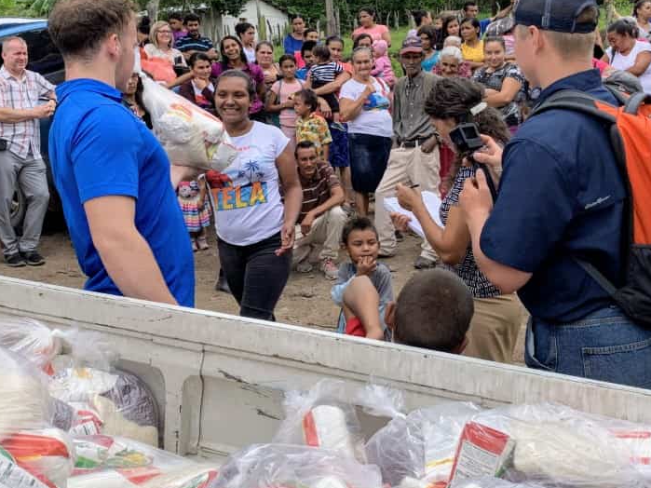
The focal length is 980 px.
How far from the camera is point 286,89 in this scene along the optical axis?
36.8 feet

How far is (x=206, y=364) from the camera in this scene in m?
2.79

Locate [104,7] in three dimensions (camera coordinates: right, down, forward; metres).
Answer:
(-0.69, -0.74, 3.08)

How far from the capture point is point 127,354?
9.58 ft

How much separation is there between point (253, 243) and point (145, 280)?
2389 millimetres

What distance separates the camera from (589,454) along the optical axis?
2018mm

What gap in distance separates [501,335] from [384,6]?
30678 millimetres

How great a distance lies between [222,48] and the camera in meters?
12.1

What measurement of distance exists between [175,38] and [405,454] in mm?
12254

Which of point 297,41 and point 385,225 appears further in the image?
point 297,41

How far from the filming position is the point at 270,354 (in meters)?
2.68

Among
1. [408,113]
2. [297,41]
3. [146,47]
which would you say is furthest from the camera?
[297,41]

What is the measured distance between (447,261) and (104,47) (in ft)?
5.04

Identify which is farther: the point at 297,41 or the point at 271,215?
the point at 297,41

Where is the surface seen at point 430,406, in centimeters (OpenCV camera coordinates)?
(27, 41, 247)

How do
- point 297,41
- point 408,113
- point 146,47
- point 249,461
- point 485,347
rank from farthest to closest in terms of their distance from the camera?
point 297,41 → point 146,47 → point 408,113 → point 485,347 → point 249,461

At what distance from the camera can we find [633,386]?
2.68m

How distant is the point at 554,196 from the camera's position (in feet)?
8.37

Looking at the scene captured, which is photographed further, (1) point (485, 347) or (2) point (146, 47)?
(2) point (146, 47)

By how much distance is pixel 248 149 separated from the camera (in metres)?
5.46

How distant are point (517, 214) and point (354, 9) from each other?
32.0m

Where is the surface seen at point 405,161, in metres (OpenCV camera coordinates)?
(0.75, -0.77, 9.17)

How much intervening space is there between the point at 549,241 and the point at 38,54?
8.40 m
